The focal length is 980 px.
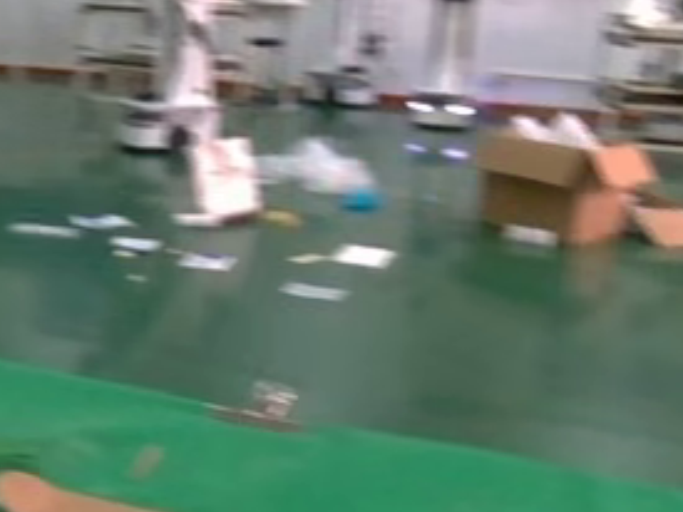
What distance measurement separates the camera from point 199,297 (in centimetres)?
324.5

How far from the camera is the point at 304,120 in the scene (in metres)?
5.912

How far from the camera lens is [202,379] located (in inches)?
104.12

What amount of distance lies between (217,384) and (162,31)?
111.93 inches

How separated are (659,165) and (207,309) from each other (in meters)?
3.244

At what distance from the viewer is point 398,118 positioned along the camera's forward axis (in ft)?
20.328

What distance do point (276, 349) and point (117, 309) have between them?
0.559 metres

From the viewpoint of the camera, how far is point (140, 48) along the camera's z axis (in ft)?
20.497

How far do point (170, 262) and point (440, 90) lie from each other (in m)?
2.937

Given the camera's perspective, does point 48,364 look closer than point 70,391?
No

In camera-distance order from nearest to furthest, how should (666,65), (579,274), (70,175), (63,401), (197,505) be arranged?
(197,505)
(63,401)
(579,274)
(70,175)
(666,65)

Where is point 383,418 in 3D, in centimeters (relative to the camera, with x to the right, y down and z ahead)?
(10.6, 42.4, 254.4)

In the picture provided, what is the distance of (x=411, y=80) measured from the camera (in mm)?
6158

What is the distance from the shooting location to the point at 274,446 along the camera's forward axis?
0.689 m

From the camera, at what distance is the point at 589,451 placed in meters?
2.506

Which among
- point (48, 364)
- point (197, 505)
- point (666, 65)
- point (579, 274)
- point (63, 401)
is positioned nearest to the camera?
point (197, 505)

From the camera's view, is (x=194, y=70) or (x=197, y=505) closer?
(x=197, y=505)

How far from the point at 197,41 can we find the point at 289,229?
144.3 cm

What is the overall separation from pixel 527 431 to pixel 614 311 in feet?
3.499

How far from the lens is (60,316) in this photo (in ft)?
9.684

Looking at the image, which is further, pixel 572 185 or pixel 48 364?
pixel 572 185

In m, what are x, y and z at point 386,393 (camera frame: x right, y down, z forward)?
(0.118, 0.380, 2.693)

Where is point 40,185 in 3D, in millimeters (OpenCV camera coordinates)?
(-1377, -328, 4381)
